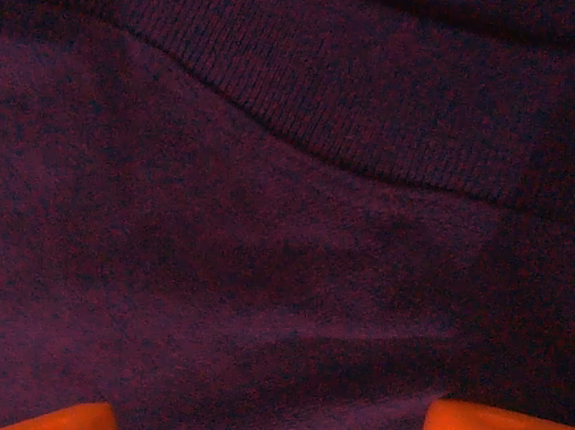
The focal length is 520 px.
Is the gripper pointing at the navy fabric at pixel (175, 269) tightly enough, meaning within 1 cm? no
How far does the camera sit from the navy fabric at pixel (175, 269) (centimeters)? 9.4 cm
